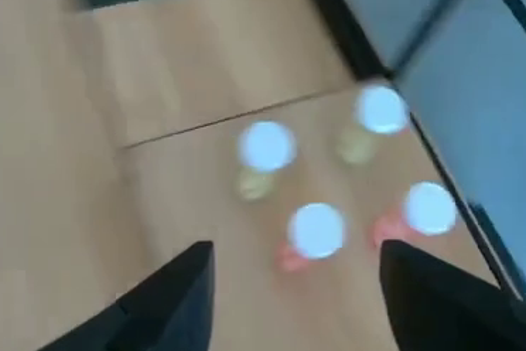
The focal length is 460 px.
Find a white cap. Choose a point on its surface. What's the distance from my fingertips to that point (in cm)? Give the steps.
Where the fingertips would meet: at (294, 262), depth ≈ 10.9 cm
White cap: at (316, 222), depth ≈ 21.8 cm
Forward = object depth − fingertip depth = 21.8 − 10.9 = 10.9 cm
Right of the fingertips ≈ 2.1 cm
Down from the fingertips ≈ 0.0 cm
Distance = √(forward² + right² + down²) = √(10.9² + 2.1² + 0.0²) = 11.1 cm
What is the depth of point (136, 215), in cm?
31.8
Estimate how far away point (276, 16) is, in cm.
39.8
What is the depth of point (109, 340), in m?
0.061
